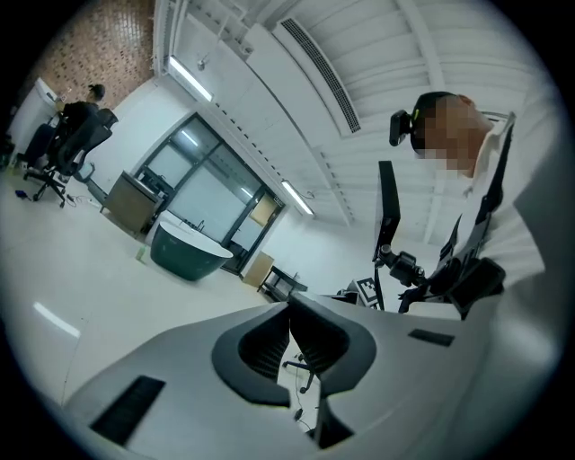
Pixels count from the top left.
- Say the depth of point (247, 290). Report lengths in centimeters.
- 301.2 centimeters
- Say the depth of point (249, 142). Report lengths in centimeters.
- 274.4 centimeters
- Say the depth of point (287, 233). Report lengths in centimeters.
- 409.0 centimeters
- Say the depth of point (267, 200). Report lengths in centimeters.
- 385.8 centimeters
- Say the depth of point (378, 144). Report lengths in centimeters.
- 143.0 centimeters
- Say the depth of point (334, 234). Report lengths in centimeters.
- 348.9 centimeters
